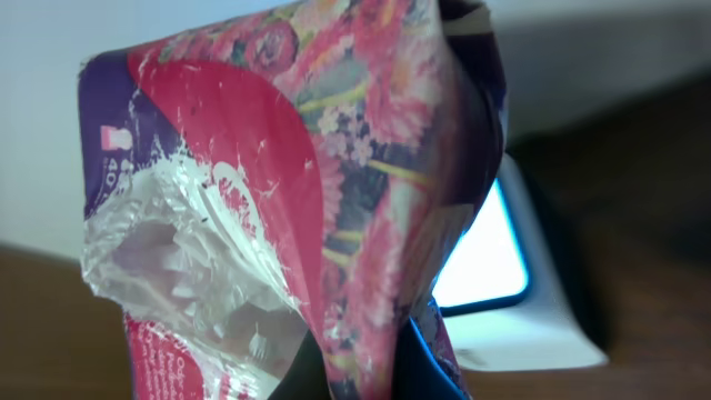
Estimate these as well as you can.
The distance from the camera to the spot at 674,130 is 210 mm.
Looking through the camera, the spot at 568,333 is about 164 mm away.
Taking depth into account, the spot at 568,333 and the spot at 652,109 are 159 mm apart.
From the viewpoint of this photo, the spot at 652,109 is 223 mm away.
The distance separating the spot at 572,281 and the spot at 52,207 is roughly 575 mm.
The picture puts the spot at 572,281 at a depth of 219 mm.
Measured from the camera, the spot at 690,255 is 184 mm away.
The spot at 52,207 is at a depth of 460 mm.
